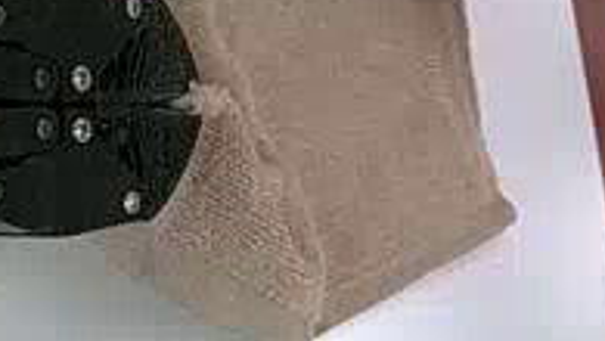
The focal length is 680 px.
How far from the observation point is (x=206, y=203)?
27.1cm

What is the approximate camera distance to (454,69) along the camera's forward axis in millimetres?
369

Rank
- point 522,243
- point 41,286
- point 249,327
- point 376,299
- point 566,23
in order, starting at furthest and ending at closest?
point 566,23
point 522,243
point 376,299
point 249,327
point 41,286

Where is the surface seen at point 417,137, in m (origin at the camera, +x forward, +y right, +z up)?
(0.352, 0.061, 0.017)

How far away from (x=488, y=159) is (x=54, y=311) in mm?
242

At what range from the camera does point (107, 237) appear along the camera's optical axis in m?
0.256

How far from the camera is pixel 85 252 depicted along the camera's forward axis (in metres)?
0.252

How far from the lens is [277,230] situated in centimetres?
28.1

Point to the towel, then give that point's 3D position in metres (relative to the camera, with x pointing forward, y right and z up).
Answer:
(358,57), at (0.332, 0.028, 0.056)

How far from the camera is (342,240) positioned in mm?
321

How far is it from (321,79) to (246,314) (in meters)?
0.111

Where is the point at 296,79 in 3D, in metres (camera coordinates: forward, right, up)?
(0.308, -0.002, 0.042)

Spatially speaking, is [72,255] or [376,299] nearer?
[72,255]

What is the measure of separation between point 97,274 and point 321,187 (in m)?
0.103

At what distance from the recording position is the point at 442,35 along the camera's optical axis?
1.198 feet

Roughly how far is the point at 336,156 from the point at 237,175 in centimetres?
6.4

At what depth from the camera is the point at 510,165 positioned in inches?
16.68

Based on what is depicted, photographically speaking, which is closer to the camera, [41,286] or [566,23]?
[41,286]
